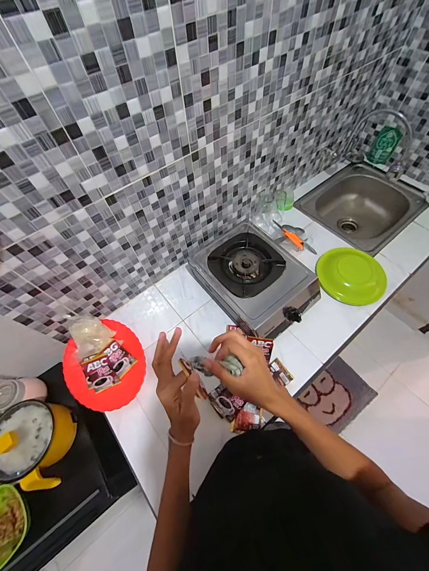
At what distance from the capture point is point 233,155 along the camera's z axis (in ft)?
2.258

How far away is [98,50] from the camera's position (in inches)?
14.17

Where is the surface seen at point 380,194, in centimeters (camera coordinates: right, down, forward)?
(77.9, -42.7, 108.0)

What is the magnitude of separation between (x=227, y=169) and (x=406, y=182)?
0.871 meters

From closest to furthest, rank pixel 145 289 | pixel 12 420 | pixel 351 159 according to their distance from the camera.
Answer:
pixel 12 420, pixel 145 289, pixel 351 159

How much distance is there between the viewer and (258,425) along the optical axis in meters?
0.623

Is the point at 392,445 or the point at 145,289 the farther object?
the point at 392,445

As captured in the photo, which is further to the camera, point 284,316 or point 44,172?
point 284,316

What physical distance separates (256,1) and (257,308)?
69.9cm

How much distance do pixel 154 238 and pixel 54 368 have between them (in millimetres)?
519

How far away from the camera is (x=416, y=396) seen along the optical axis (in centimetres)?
126.9

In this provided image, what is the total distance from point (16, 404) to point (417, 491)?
5.693 ft

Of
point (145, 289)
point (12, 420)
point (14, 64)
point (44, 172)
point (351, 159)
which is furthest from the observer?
point (351, 159)

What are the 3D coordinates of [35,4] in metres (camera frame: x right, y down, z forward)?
(-0.230, -0.360, 0.295)

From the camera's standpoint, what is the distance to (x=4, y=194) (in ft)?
1.331

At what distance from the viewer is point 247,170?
769 millimetres

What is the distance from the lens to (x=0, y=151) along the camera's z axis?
366 millimetres

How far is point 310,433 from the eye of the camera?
14.82 inches

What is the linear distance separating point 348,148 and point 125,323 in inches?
43.62

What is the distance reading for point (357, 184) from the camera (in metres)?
1.103

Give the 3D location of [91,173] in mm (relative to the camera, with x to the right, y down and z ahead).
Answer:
(-253, -232, 473)

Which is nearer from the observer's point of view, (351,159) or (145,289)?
(145,289)

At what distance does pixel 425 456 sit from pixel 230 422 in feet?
4.140
